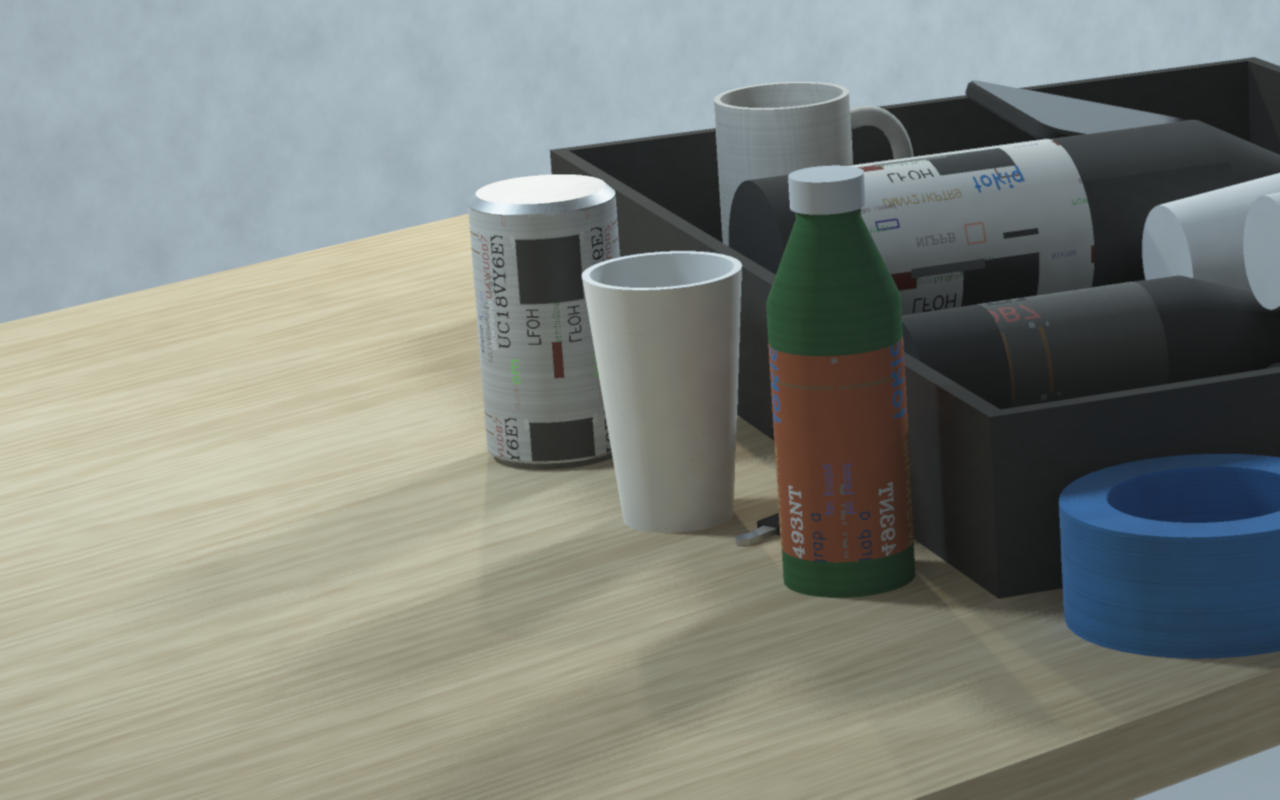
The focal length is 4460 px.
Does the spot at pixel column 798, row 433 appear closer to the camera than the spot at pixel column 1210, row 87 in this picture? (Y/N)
Y
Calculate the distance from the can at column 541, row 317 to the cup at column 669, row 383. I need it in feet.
0.4
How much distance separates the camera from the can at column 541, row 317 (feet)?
6.5
